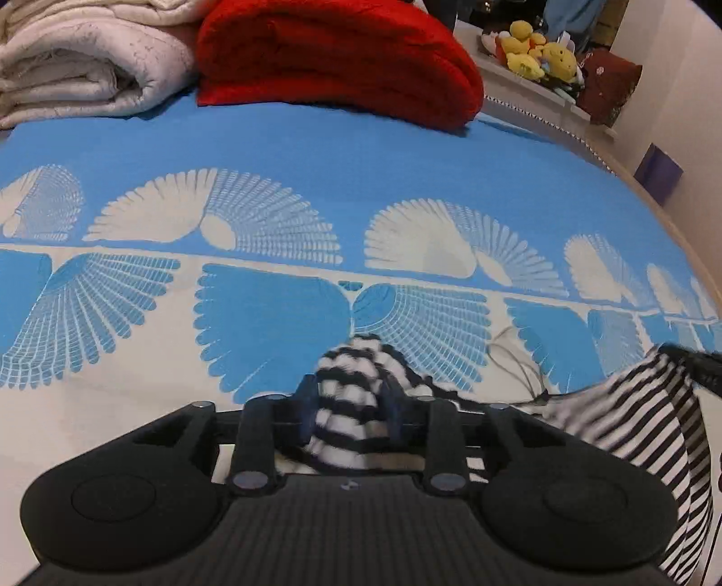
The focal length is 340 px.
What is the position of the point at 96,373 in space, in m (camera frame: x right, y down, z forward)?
(-0.179, 0.049, 0.180)

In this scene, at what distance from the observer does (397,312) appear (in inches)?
10.85

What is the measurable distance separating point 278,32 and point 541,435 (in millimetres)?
610

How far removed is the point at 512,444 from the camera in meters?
0.07

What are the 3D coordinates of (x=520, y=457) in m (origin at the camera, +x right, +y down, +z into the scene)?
(0.038, 0.035, 0.064)

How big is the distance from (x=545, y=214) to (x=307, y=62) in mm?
483

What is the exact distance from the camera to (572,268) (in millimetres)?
391

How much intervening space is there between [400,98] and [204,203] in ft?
1.47

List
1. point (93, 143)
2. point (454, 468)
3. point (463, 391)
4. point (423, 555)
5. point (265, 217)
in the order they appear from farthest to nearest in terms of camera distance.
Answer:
point (93, 143) → point (265, 217) → point (463, 391) → point (454, 468) → point (423, 555)

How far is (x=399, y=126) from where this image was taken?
1.873 ft

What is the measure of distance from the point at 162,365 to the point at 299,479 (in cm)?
18.1

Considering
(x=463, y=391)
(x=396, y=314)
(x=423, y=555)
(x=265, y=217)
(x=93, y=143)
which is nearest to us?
(x=423, y=555)

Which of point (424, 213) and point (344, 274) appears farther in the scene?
point (424, 213)

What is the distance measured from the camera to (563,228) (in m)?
0.46

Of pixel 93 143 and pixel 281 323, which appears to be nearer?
pixel 281 323

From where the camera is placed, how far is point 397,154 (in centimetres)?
48.1

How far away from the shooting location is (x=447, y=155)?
1.732ft

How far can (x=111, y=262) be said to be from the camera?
0.789 ft

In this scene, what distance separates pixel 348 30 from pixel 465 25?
1.61m

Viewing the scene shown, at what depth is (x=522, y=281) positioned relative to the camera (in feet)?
1.13

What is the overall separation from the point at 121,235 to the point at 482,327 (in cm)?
34.9

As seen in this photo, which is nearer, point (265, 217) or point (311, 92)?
point (265, 217)

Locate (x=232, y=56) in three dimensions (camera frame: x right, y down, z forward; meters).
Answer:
(-0.209, -0.427, 0.438)
